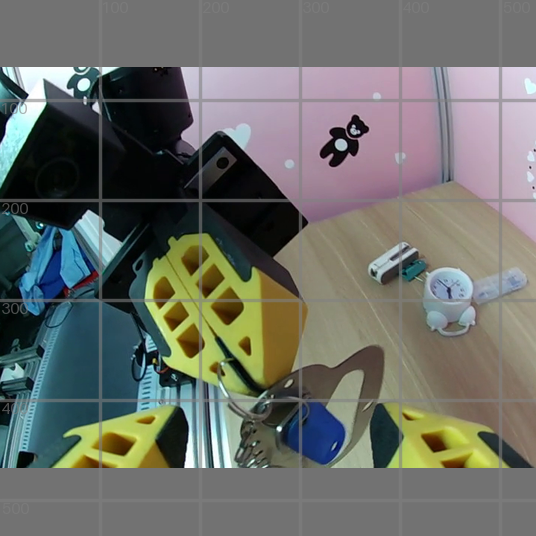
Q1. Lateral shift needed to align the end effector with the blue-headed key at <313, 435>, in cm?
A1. right: 1.1 cm

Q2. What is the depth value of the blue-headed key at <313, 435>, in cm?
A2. around 10.2 cm

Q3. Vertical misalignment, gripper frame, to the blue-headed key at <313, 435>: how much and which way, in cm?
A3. down: 1.7 cm

